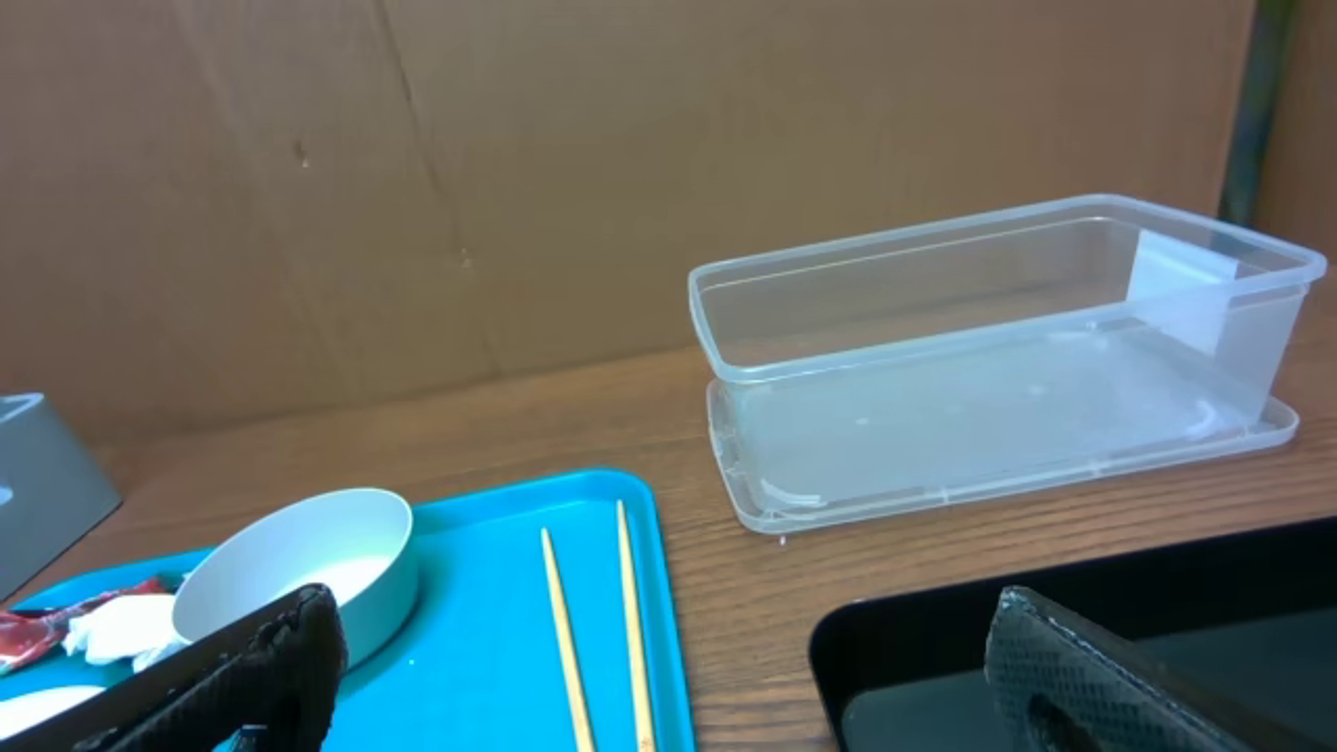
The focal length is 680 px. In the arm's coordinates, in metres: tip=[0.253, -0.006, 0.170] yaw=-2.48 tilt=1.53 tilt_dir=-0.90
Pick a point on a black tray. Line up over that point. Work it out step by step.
Black tray: at (1223, 602)
Spot straight below the gripper: below the image
Gap right in the image ~ 0.202 m
Gap up in the image ~ 0.136 m
Image right, in the arm's axes = (cos(yaw), sin(yaw)) = (cos(-2.48), sin(-2.48)) = (-0.789, -0.614)
Image up, in the arm's axes = (-sin(yaw), cos(yaw)) = (0.614, -0.789)
Move = gap right * image right + gap up * image up = 0.202 * (-0.789, -0.614) + 0.136 * (0.614, -0.789) = (-0.076, -0.231) m
New position = tip + move = (0.253, -0.006) + (-0.076, -0.231) = (0.177, -0.237) m
Distance to move = sqrt((-0.076)**2 + (-0.231)**2) = 0.243 m
Already lined up (within 0.02 m)? 0.243 >= 0.02, so no
